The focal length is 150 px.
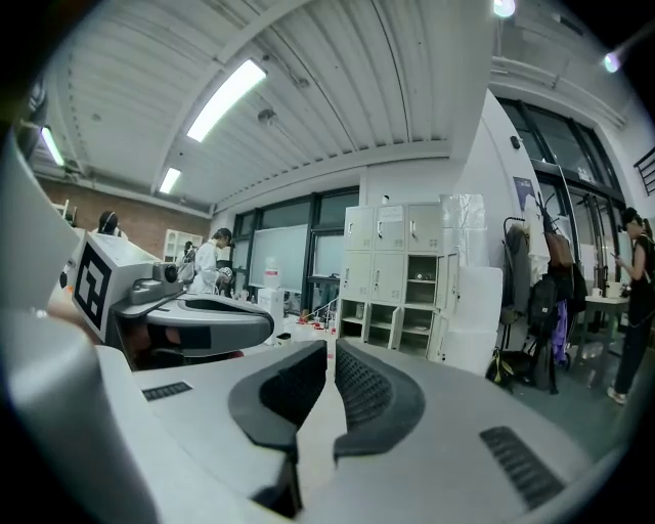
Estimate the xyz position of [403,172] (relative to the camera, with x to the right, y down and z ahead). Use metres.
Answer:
(0.989, -1.231, 1.790)

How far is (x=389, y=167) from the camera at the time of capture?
6.186 feet

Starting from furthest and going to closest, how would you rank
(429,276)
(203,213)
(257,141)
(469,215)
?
(203,213) > (257,141) > (429,276) > (469,215)

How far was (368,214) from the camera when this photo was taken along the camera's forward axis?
1.47m

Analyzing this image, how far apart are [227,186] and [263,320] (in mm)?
4244

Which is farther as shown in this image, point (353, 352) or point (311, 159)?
point (311, 159)

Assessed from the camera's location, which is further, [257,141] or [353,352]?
[257,141]

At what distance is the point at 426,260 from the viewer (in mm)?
1497

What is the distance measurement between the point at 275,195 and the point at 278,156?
938 millimetres

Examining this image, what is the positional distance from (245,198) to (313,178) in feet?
6.42

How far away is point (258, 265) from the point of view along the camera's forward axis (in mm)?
3352

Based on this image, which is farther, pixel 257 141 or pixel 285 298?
pixel 285 298

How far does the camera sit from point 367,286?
1.41m

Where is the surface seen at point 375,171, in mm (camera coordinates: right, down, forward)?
(643, -1324, 1975)

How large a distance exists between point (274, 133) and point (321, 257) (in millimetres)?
2024

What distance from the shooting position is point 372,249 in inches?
56.18

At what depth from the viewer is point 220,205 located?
3910mm

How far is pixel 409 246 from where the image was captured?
1269mm

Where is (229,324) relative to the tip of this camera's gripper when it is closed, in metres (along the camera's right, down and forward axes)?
(-0.077, -0.002, 0.005)

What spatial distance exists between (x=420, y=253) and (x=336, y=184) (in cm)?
188.2

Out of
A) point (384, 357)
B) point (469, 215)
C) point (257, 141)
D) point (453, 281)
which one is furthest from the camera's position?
point (257, 141)

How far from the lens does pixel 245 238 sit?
3670mm

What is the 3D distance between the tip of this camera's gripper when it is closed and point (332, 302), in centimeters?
241.3

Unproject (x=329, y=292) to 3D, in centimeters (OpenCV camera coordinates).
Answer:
(-1.5, 46.9, 256.0)

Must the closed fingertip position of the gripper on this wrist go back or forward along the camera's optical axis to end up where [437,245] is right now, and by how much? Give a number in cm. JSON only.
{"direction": "forward", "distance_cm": 105.1}

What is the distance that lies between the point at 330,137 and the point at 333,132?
10.6 cm

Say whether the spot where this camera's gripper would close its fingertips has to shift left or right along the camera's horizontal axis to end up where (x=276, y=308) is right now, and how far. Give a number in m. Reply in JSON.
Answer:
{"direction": "left", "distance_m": 0.811}
